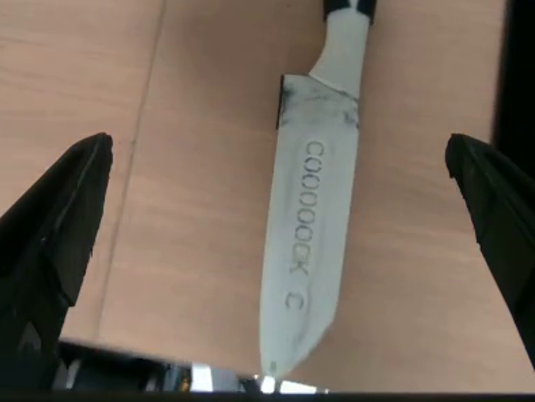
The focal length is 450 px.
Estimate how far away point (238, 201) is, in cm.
25.3
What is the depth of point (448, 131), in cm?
25.6
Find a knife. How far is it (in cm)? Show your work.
Pixel: (316, 145)
Edges: (278, 138), (355, 148)
Span in pixels = √((355 − 278)² + (148 − 138)²) = 78 px
Real span ≈ 4.2 cm
Distance = focal length × real span ÷ span in pixels = 450 × 4.2 ÷ 78 = 24.2 cm
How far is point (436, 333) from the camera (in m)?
0.239
